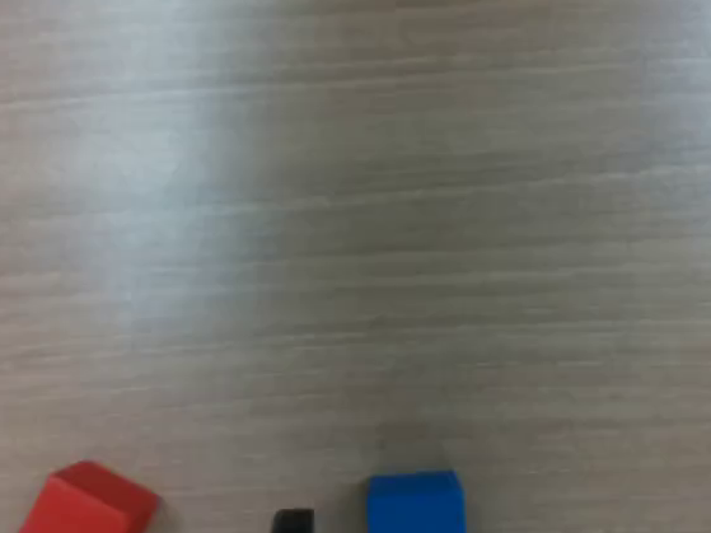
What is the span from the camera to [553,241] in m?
0.23

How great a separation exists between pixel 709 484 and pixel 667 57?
12.7 cm

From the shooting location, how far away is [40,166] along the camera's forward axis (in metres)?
0.24

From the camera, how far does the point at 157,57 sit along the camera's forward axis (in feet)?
0.80

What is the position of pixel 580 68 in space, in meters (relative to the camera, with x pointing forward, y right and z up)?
(0.237, 0.069, 0.061)

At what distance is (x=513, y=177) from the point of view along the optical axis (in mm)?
236

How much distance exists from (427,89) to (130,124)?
9.3 centimetres

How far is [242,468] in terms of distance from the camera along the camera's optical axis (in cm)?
23.4

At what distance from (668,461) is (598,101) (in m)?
0.11

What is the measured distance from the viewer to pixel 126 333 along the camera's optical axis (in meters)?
0.24

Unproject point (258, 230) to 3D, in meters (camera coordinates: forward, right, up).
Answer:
(0.239, -0.030, 0.011)

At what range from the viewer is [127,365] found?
0.24 metres

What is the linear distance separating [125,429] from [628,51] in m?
0.19

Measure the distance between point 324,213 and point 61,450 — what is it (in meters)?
0.11

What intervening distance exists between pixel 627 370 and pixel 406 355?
0.07 meters

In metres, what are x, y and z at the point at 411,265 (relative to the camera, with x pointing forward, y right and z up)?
(0.236, 0.017, 0.000)

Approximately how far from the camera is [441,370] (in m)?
0.23

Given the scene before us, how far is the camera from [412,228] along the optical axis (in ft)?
0.78
